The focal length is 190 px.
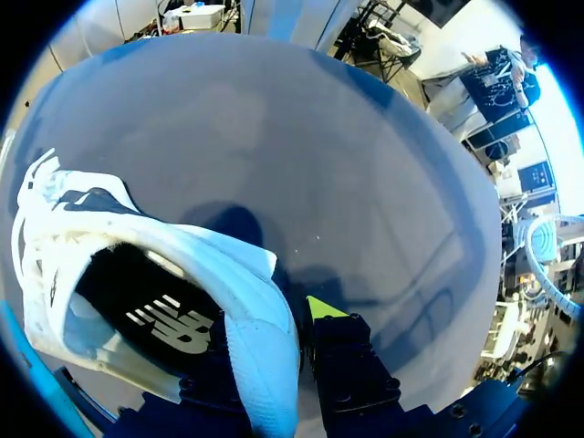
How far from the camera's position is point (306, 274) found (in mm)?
156

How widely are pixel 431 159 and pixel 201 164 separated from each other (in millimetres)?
307

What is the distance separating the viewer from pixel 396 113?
22.2 centimetres

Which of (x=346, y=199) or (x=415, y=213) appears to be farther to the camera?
(x=415, y=213)

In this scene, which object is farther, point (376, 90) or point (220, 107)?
point (376, 90)

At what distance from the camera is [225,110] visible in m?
0.16

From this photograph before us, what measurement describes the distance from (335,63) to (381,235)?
10.12 inches

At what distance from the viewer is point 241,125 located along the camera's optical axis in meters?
0.16

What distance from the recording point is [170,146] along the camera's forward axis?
0.465ft

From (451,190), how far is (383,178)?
16.6 centimetres

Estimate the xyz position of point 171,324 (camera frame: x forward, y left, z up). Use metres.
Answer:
(0.105, 0.086, -0.073)

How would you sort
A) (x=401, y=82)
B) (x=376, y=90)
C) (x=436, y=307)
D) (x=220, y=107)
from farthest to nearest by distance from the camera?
(x=401, y=82)
(x=376, y=90)
(x=436, y=307)
(x=220, y=107)

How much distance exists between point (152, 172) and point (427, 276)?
32.1 cm

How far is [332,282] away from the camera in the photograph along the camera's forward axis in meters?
0.16

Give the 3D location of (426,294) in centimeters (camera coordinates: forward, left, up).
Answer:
(18.8, -17.3, -9.0)

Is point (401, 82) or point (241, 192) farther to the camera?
point (401, 82)

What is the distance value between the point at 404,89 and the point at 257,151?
2.35m

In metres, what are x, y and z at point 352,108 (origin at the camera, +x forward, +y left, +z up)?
(0.199, -0.077, 0.142)

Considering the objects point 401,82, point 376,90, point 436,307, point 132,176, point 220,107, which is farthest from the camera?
point 401,82

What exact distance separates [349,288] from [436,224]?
0.530 ft

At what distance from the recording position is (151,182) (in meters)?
0.13

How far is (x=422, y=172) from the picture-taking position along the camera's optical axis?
0.704 feet

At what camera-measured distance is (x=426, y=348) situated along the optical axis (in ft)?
0.59
